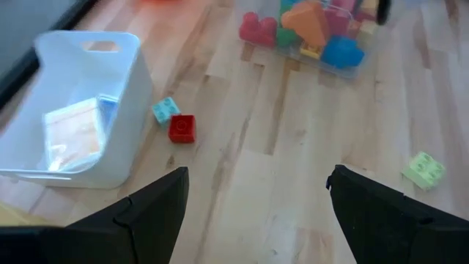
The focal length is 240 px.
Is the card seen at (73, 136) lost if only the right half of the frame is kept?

yes

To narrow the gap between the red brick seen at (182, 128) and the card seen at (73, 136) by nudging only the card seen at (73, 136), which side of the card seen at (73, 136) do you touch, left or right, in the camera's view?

left

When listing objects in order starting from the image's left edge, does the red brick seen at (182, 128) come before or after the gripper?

before

